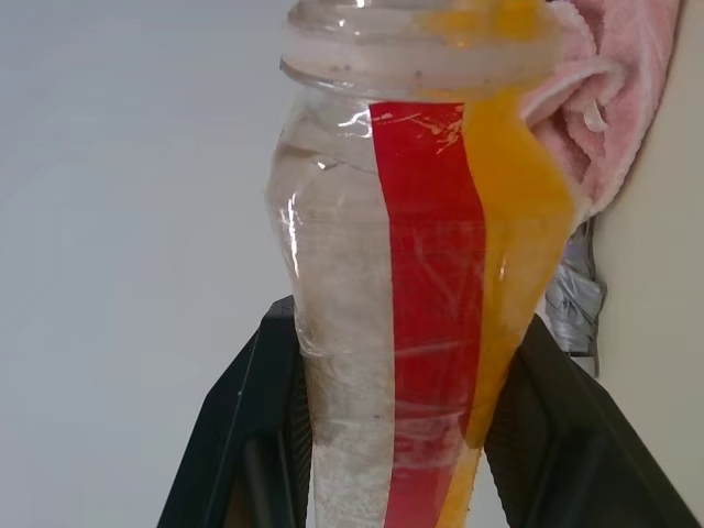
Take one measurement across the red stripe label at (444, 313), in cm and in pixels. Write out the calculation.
Real span ≈ 1.2 cm
Edges: (394, 315), (481, 312)
Span in pixels = sqrt((481 - 394)^2 + (315 - 312)^2) = 87 px
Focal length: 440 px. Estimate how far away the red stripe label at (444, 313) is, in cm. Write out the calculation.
Depth = focal length * real span / span in pixels = 440 * 1.2 / 87 = 6.1 cm
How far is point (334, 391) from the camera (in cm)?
7.0
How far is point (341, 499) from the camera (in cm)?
8.6
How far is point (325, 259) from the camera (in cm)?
6.2
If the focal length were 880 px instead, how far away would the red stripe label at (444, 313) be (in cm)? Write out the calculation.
Depth = focal length * real span / span in pixels = 880 * 1.2 / 87 = 12.1 cm
